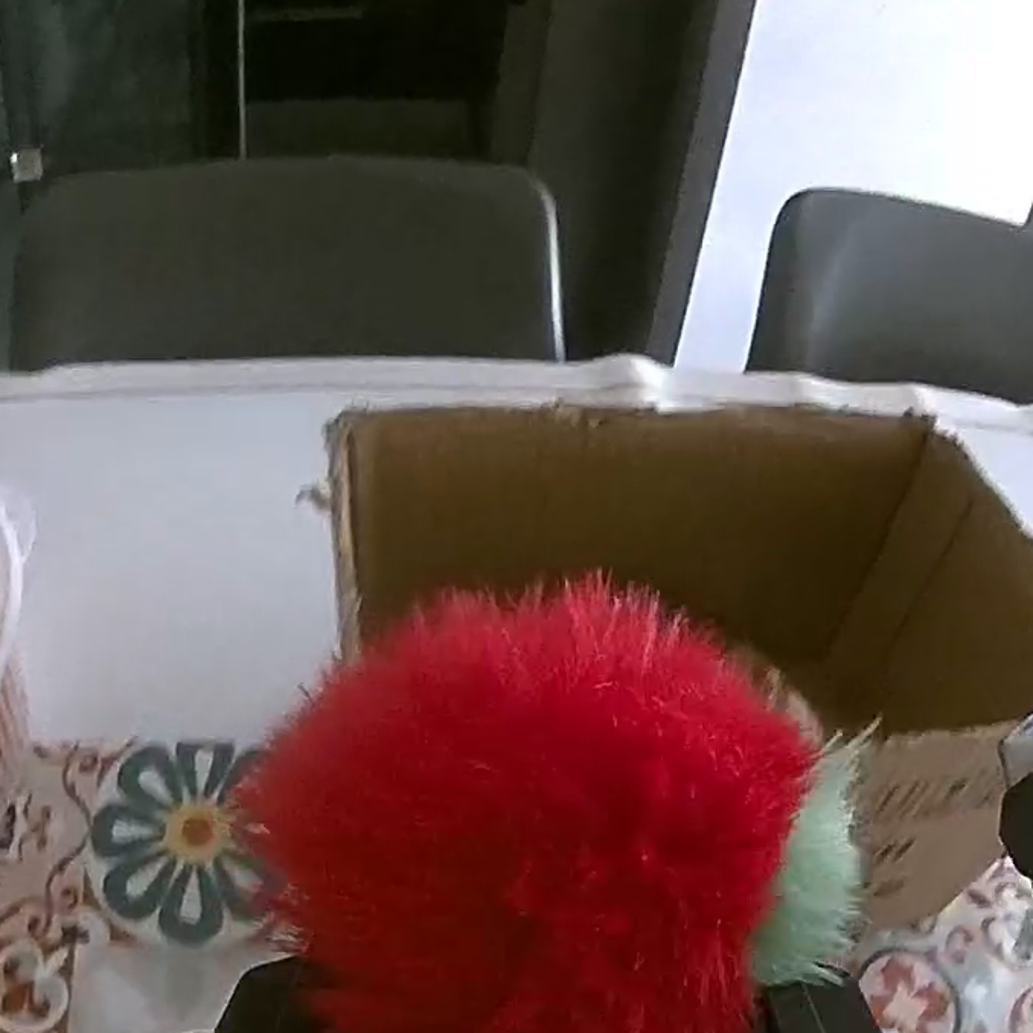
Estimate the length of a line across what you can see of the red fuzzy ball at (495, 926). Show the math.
True size ≈ 4.9 cm
Endpoints: (313, 979), (785, 844)
Apparent size = √((785 - 313)² + (979 - 844)²) = 491 px
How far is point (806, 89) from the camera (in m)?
1.213
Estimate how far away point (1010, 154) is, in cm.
130.6
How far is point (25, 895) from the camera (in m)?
0.330
